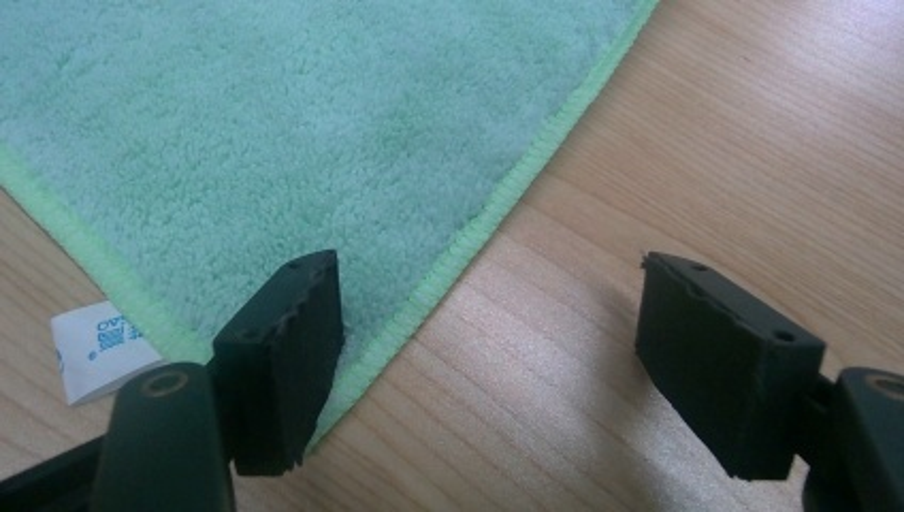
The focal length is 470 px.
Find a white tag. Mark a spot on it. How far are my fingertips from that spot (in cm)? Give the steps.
Where the fingertips would meet: pixel (487, 282), depth ~ 11.2 cm
White tag: pixel (105, 353), depth ~ 10.4 cm
Forward = object depth - fingertip depth = 10.4 - 11.2 = -0.8 cm
Right of the fingertips ~ -8.7 cm
Down from the fingertips ~ 1.6 cm
Total distance = sqrt(forward**2 + right**2 + down**2) = sqrt((-0.8)**2 + (-8.7)**2 + 1.6**2) = 8.9 cm
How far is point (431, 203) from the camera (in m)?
0.120
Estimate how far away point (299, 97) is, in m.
0.132
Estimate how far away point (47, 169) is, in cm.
12.3
